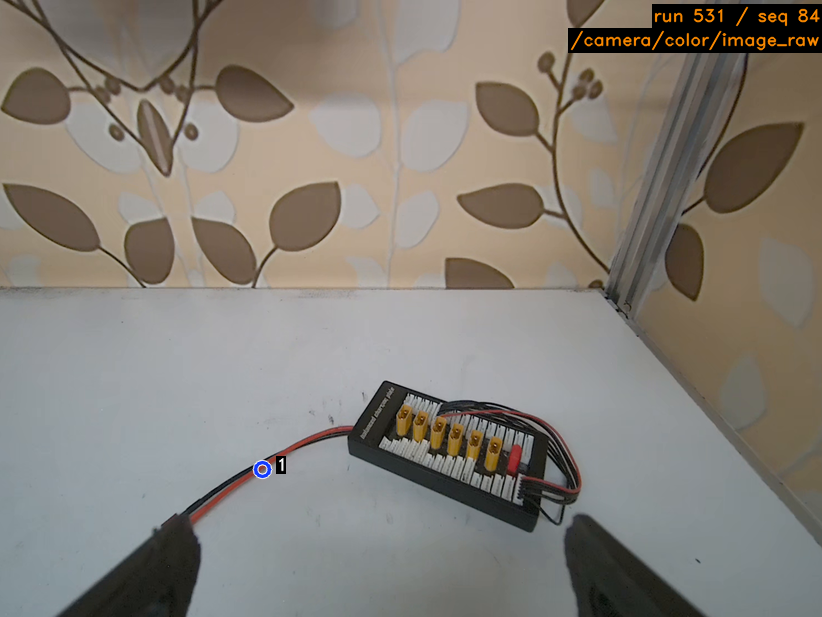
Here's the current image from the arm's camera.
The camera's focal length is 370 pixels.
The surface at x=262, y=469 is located 8.3 inches from the end effector's fingertips.
